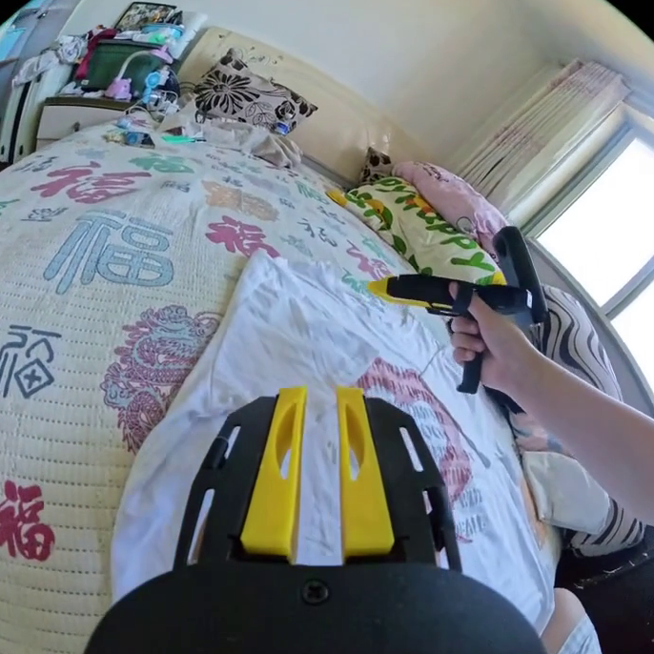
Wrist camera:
I'm trying to tell which is farther from the camera, the spot at pixel column 442, row 187 or the spot at pixel column 184, row 239.

Of the spot at pixel column 442, row 187 and the spot at pixel column 184, row 239, the more remote from the camera is the spot at pixel column 442, row 187.

Range to the white t-shirt at pixel column 289, row 343, in centimeters?

The camera sees the white t-shirt at pixel column 289, row 343 at a depth of 31.6 cm.

How far does the spot at pixel column 105, row 518 lie from the point of view of this shot, in centimeters?

The distance between the lens and the spot at pixel column 105, row 518 is 10.1 cm.

